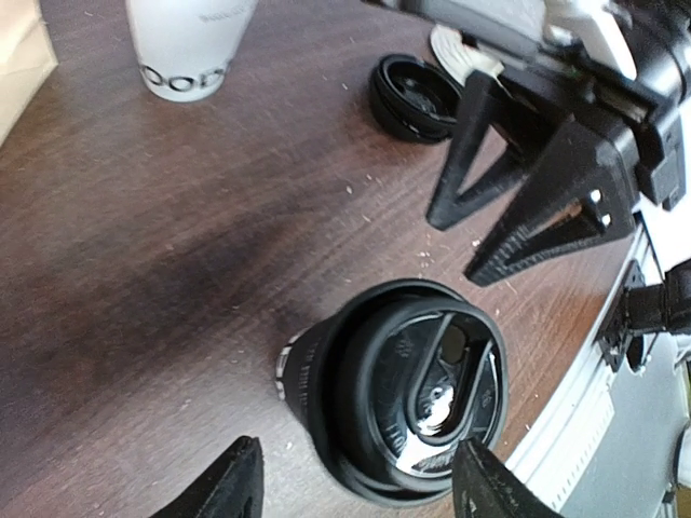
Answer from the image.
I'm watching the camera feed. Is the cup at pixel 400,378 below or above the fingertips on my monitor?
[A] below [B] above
B
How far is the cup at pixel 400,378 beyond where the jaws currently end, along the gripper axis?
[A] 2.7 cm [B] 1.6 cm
A
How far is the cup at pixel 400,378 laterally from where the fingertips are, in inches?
0.5 in right
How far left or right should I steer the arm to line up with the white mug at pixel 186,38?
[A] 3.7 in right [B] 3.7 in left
B
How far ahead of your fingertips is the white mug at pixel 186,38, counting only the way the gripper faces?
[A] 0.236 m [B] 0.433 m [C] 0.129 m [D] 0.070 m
C
